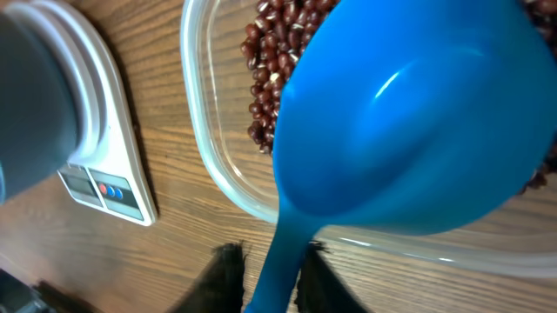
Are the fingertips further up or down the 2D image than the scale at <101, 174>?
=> Down.
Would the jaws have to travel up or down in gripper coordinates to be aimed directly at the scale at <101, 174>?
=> Down.
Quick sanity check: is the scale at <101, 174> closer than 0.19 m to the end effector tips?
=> No.
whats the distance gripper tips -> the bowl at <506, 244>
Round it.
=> 6 in.
